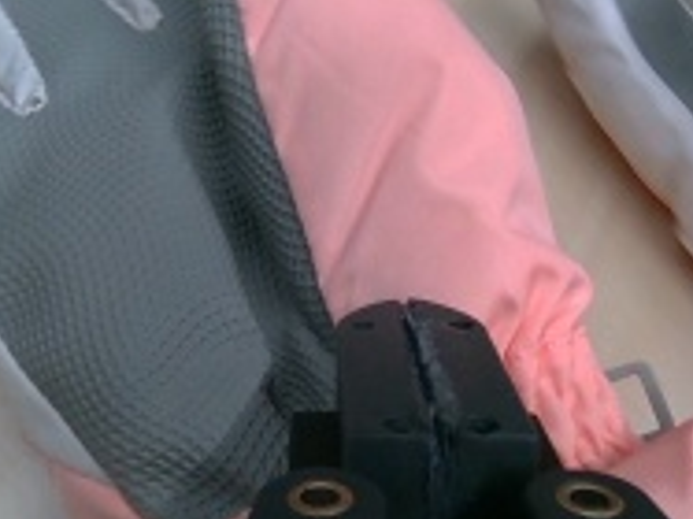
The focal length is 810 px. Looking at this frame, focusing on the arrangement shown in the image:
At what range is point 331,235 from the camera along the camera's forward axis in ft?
0.444

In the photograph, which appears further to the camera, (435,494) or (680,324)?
(680,324)

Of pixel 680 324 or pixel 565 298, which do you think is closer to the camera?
pixel 565 298

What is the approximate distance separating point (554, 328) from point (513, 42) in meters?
0.091

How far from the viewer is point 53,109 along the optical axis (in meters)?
0.161

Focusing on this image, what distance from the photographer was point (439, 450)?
8.0 cm

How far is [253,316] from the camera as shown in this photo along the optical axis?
5.23 inches

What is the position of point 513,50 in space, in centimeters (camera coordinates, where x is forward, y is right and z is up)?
(19.5, 3.9, 4.9)

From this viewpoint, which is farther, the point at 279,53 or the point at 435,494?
the point at 279,53

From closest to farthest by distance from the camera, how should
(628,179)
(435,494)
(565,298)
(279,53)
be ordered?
(435,494) < (565,298) < (279,53) < (628,179)

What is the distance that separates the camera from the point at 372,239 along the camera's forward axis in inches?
5.25

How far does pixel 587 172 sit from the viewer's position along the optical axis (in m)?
0.179

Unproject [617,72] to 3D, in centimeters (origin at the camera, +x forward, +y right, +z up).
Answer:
(16.8, 5.5, 3.8)

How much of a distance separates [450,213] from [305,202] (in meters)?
0.025

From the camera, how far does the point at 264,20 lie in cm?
15.7

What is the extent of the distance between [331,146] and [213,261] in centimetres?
2.9

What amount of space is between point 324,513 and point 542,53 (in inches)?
6.04

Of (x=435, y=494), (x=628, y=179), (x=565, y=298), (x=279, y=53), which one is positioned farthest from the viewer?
(x=628, y=179)

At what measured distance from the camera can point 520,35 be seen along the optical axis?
198 millimetres

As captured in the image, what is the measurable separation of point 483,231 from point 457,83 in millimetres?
32

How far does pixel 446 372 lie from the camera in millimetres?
91

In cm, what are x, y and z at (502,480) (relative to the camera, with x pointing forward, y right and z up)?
(7.9, 1.5, -2.2)

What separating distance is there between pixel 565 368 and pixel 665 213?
6.5 centimetres
